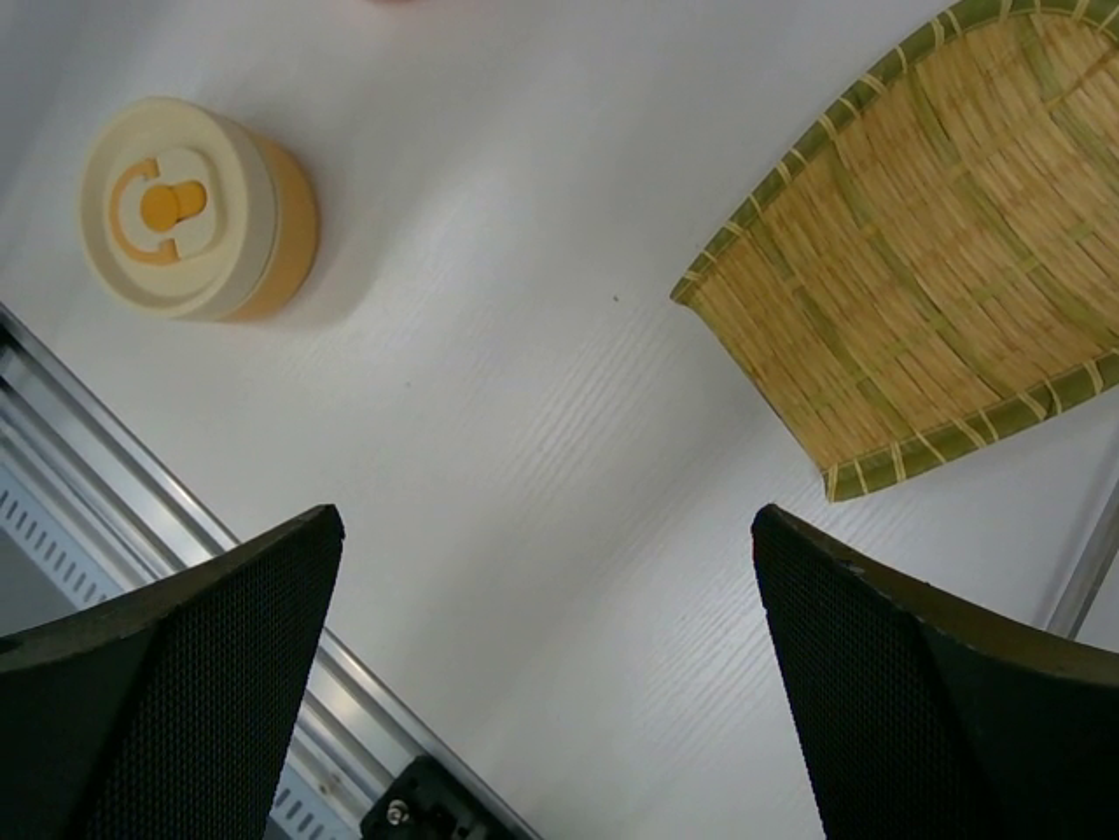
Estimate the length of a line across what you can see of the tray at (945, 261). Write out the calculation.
Real size ≈ 16.4 cm
Edges: (850, 91), (1091, 398)
Size in the image = √((1091 - 850)² + (398 - 91)²) = 390 px
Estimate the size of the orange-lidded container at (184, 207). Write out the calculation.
Real size ≈ 11.1 cm
Edges: (157, 316), (235, 123)
Size in the image = √((235 - 157)² + (316 - 123)²) = 208 px
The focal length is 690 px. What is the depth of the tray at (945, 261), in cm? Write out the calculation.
Distance = focal length × real size / size in the image = 690 × 16.4 / 390 = 29.0 cm
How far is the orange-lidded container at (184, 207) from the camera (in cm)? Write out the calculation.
Distance = focal length × real size / size in the image = 690 × 11.1 / 208 = 36.8 cm
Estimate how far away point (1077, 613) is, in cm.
31.7
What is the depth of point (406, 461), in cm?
40.5
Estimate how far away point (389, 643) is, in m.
0.418
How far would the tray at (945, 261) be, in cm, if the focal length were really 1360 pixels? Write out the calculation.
Distance = focal length × real size / size in the image = 1360 × 16.4 / 390 = 57.2 cm
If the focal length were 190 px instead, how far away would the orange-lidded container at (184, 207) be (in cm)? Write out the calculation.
Distance = focal length × real size / size in the image = 190 × 11.1 / 208 = 10.1 cm
